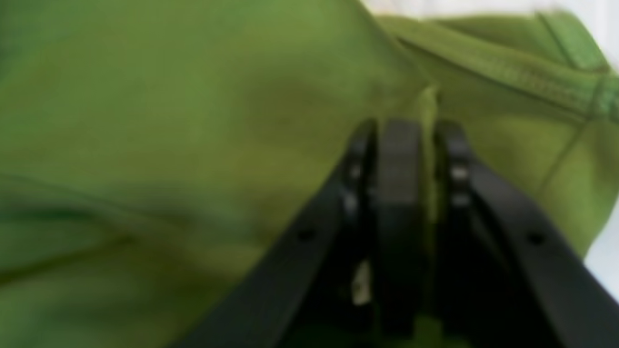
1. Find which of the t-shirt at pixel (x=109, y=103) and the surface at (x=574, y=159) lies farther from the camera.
the t-shirt at pixel (x=109, y=103)
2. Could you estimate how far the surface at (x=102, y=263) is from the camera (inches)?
6.1 in
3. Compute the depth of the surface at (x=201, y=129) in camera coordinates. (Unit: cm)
14.5 cm
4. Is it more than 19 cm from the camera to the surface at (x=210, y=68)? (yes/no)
no
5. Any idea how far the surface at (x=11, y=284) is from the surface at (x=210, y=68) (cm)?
8.7 cm
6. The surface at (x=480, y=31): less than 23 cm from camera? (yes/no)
yes
